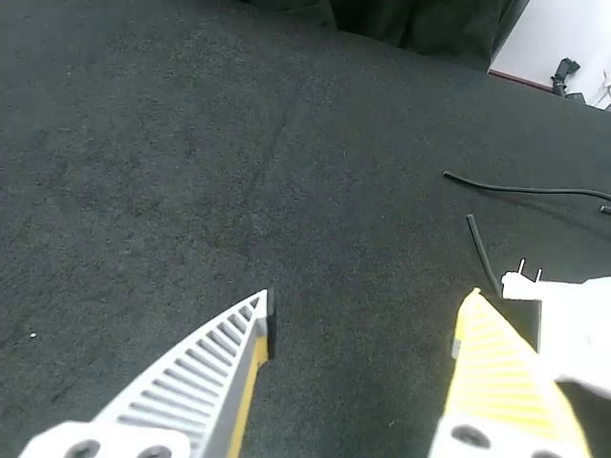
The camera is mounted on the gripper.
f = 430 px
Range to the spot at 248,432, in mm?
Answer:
210
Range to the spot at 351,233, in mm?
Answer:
285
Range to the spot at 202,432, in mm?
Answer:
78
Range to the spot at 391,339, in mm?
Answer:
248
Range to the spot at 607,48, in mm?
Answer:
1186
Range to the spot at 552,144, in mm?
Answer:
373
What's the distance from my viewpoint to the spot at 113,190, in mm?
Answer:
275
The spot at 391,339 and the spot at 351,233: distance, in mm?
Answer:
72
